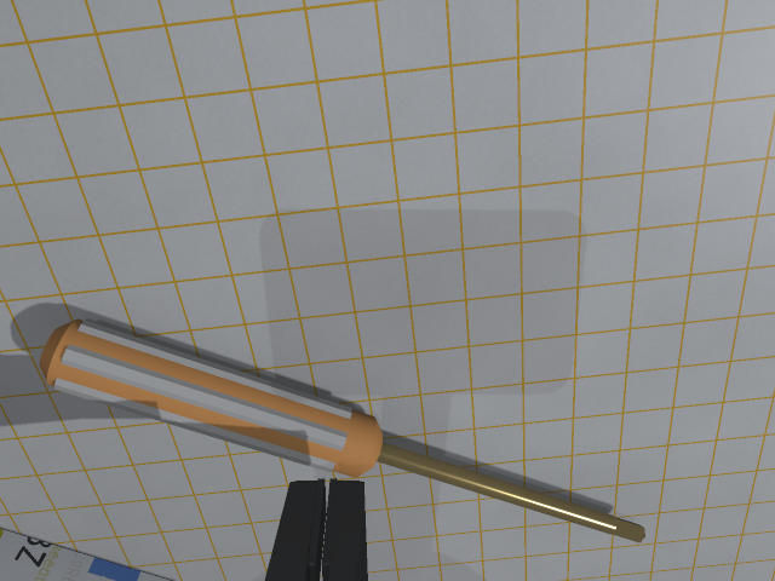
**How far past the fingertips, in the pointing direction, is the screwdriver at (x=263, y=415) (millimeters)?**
14 mm or so.

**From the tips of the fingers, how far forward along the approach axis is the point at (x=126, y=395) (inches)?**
Around 0.5 in forward.

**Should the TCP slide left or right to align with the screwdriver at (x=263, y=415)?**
Left, that's it.

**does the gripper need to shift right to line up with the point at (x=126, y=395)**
no

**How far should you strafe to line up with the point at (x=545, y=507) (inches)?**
It's 2.2 in to the right.

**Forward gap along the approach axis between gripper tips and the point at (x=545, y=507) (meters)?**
Still 0.019 m.

